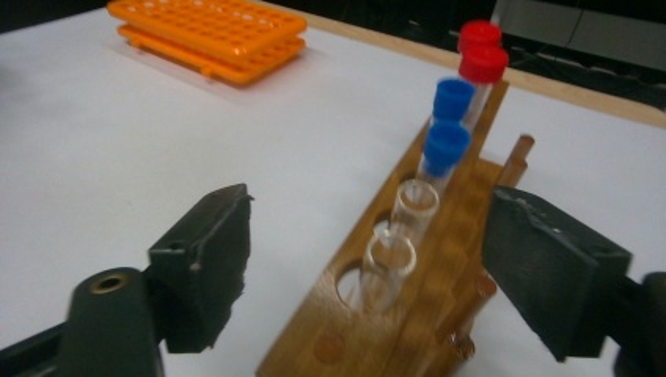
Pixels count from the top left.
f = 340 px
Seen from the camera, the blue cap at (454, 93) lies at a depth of 15 cm.
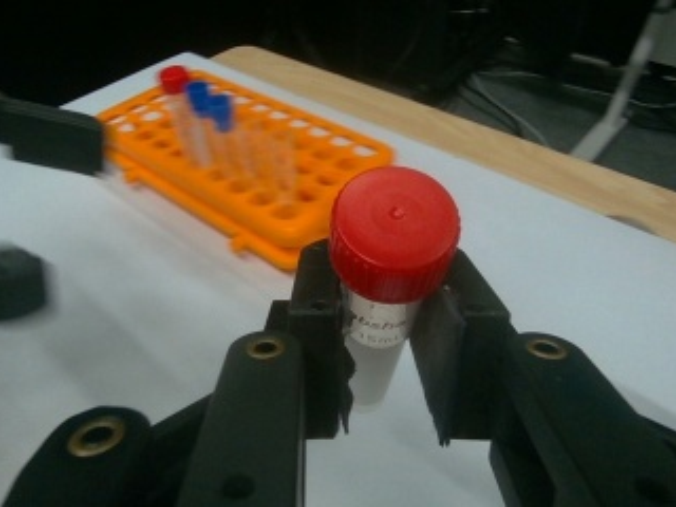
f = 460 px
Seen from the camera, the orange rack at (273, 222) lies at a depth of 30 cm.
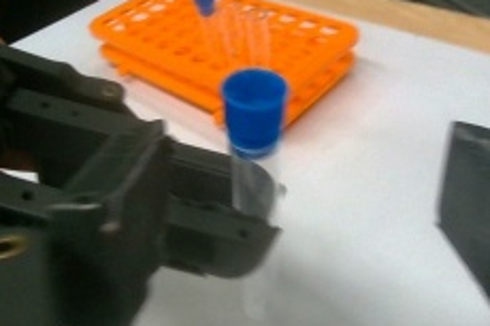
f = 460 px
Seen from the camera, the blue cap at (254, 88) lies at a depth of 12 cm.
